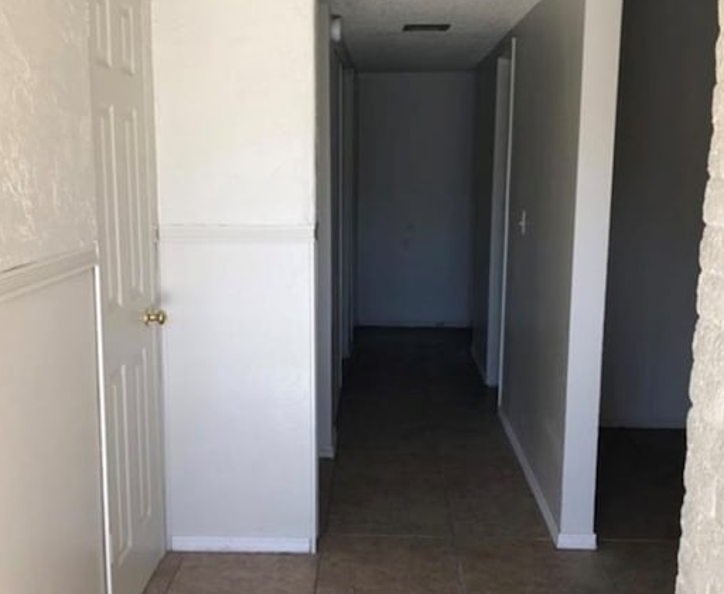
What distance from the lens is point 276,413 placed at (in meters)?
2.83

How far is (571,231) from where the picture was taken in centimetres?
277

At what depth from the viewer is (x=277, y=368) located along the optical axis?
9.18ft

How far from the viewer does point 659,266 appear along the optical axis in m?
4.04

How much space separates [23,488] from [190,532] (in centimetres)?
130

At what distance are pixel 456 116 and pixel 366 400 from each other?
2844 mm

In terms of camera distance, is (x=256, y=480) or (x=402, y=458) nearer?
(x=256, y=480)

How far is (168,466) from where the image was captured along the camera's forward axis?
112 inches

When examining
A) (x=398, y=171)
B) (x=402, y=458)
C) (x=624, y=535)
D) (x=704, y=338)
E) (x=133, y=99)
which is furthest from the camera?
(x=398, y=171)

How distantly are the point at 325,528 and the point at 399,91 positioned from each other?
4.24 meters

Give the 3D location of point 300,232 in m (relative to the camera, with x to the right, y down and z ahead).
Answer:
(-0.21, -0.22, 2.71)

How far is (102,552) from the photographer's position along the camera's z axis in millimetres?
2203

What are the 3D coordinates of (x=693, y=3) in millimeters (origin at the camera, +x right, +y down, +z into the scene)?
(1588, -1405, 3759)

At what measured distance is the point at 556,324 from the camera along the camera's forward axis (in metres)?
3.01

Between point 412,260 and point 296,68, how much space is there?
4136 mm

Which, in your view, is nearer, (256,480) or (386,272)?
(256,480)

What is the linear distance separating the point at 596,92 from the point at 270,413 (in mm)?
1572

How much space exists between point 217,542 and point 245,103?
156cm

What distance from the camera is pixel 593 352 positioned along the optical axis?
278cm

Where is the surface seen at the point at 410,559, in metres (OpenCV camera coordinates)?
(0.17, 0.94, 2.83)

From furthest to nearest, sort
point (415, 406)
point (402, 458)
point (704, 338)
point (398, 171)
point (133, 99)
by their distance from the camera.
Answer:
point (398, 171) > point (415, 406) > point (402, 458) > point (133, 99) > point (704, 338)

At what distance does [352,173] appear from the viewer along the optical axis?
5793 millimetres
